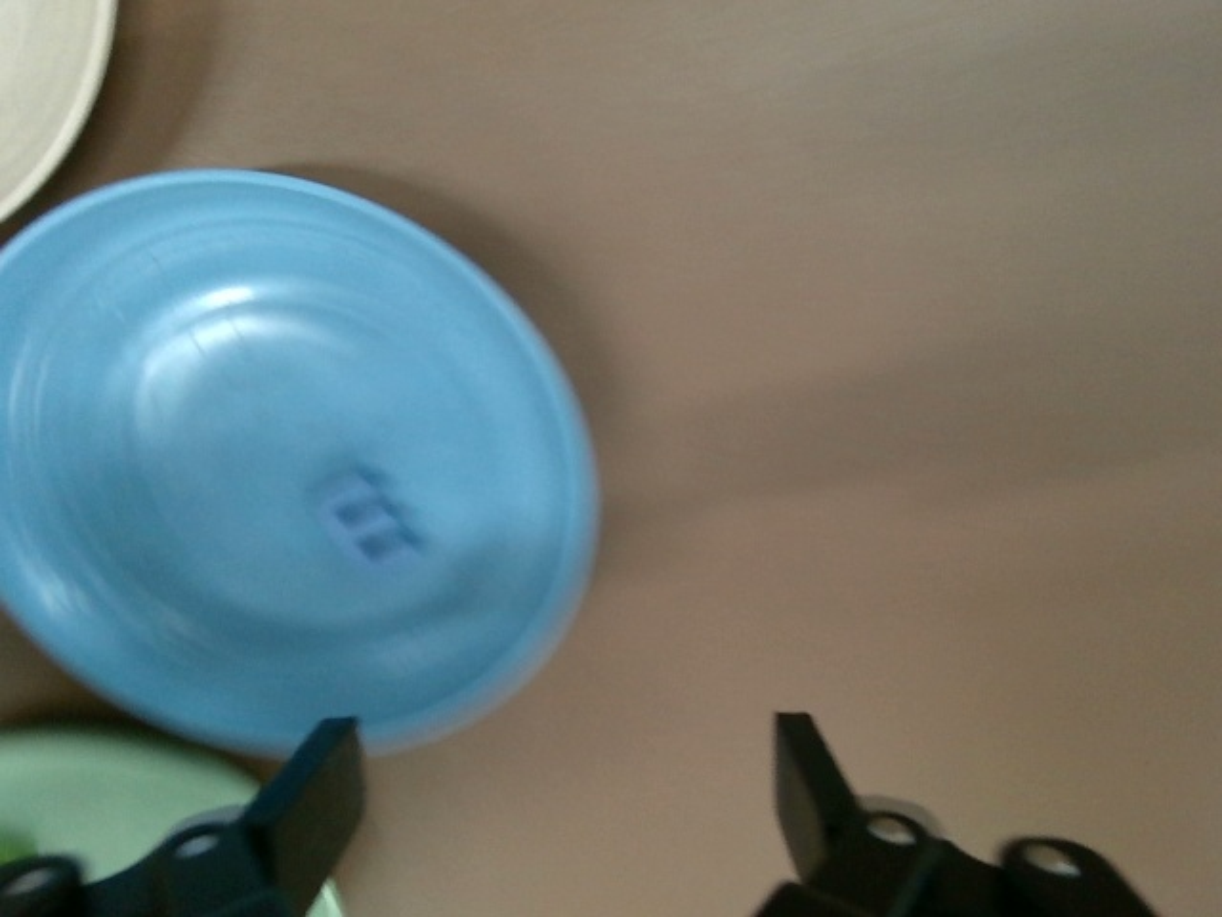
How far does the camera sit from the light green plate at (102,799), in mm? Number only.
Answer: 302
